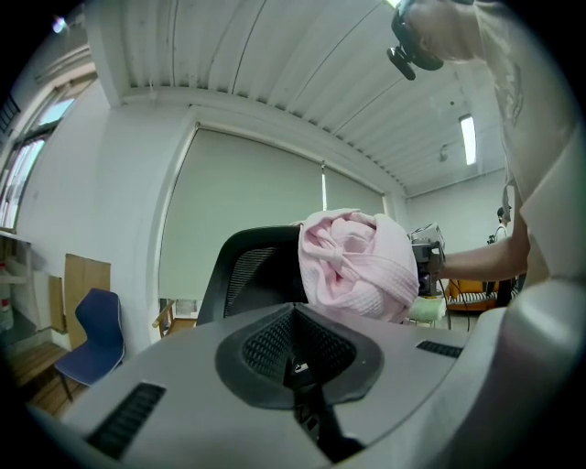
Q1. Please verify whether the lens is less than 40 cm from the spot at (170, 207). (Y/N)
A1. N

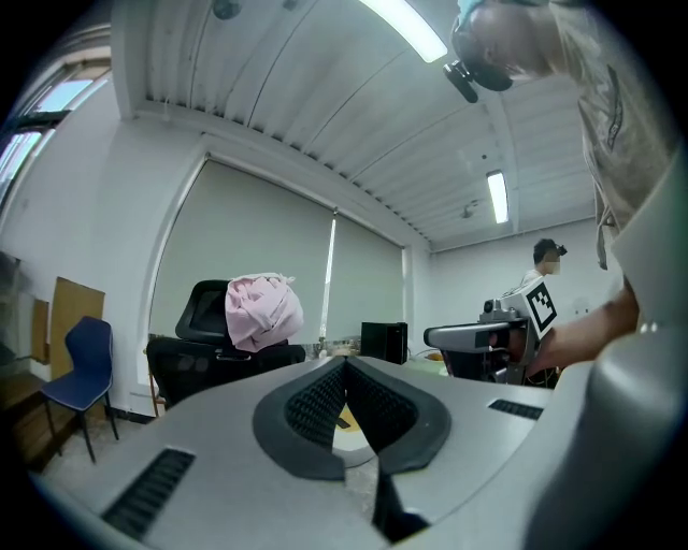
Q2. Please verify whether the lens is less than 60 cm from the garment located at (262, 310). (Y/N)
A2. Y

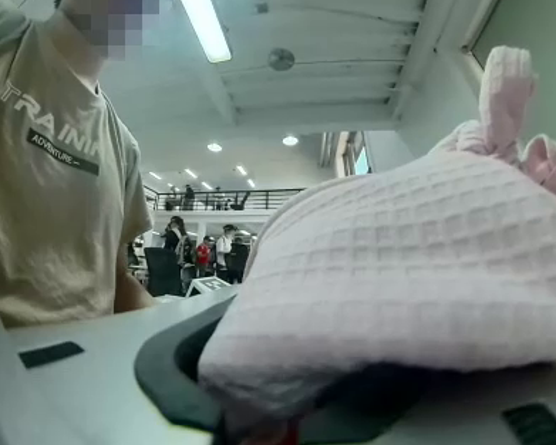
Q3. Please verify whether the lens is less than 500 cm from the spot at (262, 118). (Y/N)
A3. Y

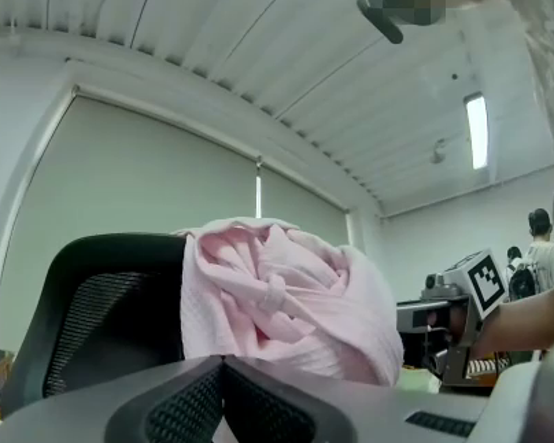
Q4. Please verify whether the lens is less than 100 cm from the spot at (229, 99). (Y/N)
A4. N

